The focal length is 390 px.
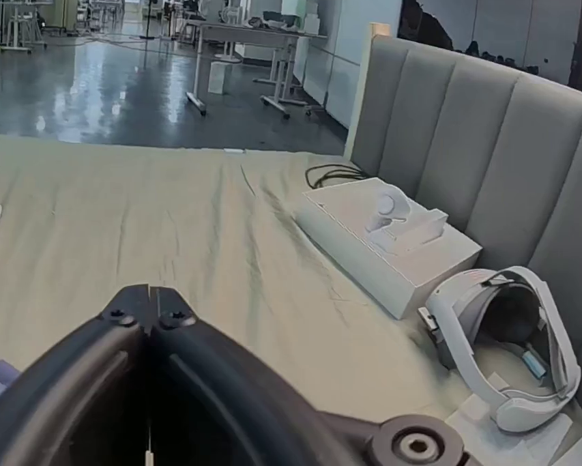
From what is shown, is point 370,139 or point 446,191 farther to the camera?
point 370,139

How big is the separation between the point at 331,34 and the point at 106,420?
12.753 feet

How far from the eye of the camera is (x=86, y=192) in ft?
2.17

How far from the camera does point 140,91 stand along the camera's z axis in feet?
10.76

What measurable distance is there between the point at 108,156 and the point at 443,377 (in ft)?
2.61

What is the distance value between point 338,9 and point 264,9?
2.45m

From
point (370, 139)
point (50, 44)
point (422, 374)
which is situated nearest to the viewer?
point (422, 374)

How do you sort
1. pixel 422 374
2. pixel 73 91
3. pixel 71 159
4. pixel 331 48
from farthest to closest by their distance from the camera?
1. pixel 331 48
2. pixel 73 91
3. pixel 71 159
4. pixel 422 374

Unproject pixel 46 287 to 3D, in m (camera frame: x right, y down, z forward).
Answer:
(-0.306, 0.087, 0.439)

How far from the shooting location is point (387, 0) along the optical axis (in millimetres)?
2445

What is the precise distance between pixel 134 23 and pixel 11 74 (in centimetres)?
316.0

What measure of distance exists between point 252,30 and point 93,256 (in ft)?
9.37

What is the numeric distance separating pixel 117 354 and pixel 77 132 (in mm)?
2564

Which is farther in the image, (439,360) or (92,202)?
(92,202)

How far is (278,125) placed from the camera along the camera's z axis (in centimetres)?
308.3

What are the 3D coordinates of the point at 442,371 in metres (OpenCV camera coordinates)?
(0.214, 0.191, 0.507)

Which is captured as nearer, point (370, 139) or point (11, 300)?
point (11, 300)

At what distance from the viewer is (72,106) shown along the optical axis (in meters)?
2.60

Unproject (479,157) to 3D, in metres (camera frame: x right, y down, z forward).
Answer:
(0.352, -0.111, 0.673)

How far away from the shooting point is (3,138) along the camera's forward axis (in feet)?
2.46

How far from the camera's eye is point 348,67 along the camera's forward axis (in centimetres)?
316.2

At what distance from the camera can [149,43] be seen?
18.323ft

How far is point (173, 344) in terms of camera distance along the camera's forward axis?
0.08 metres
